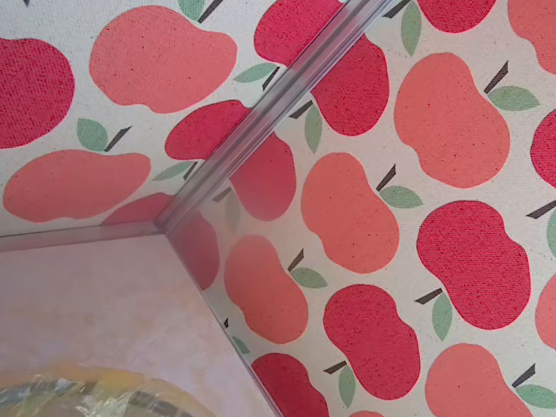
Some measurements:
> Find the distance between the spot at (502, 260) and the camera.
59.0cm
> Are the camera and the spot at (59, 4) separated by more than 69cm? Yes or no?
No
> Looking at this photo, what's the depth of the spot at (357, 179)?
70.6cm
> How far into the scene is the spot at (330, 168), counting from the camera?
73.1cm
